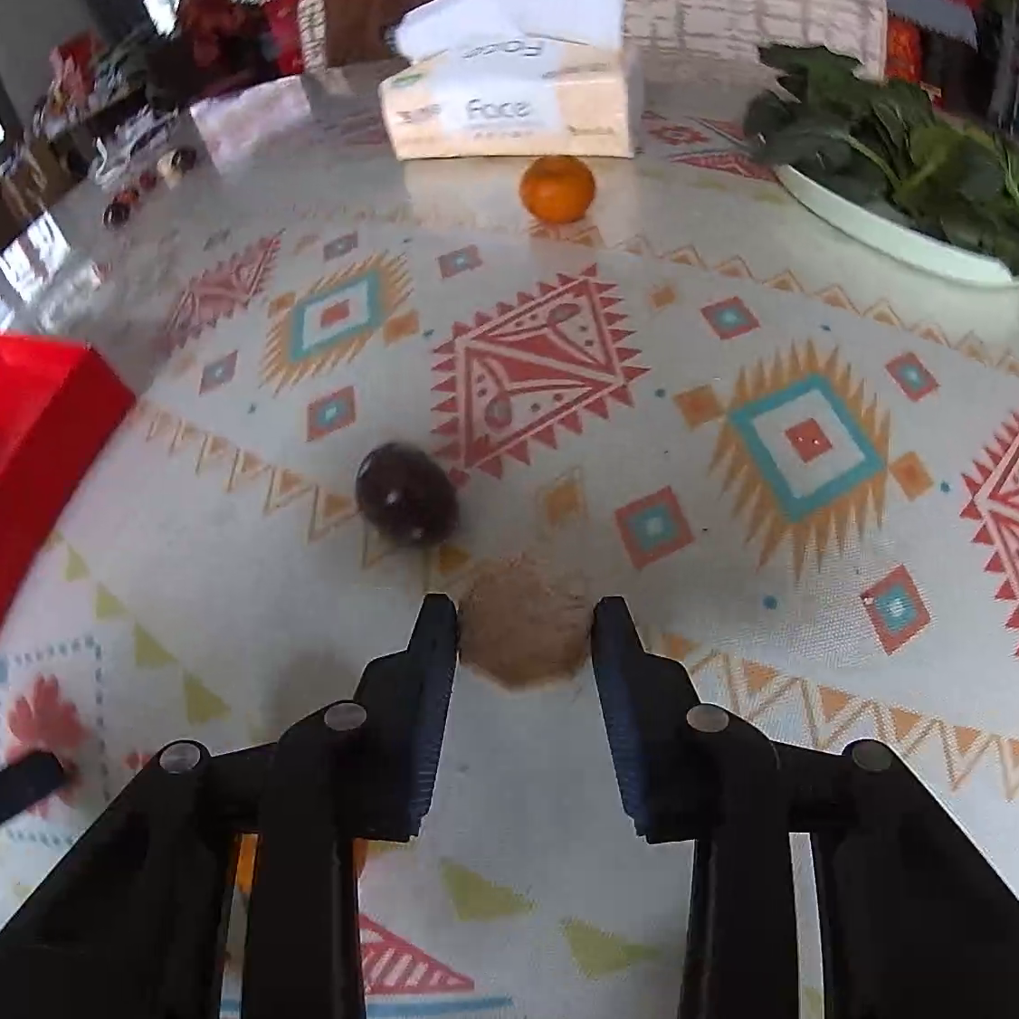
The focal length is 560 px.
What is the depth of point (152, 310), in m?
0.26
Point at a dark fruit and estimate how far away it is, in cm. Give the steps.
Position in the image: (407, 492)
Edge pixels: (365, 455), (448, 538)
Apparent span = sqrt((448 - 365)^2 + (538 - 455)^2) = 117 px
Physical span ≈ 3.0 cm
Distance = focal length * physical span / apparent span = 560 * 3.0 / 117 = 14.4 cm
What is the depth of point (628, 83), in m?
0.23
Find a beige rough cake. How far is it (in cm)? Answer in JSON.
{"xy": [525, 628], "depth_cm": 12.2}
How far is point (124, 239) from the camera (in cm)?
34.3
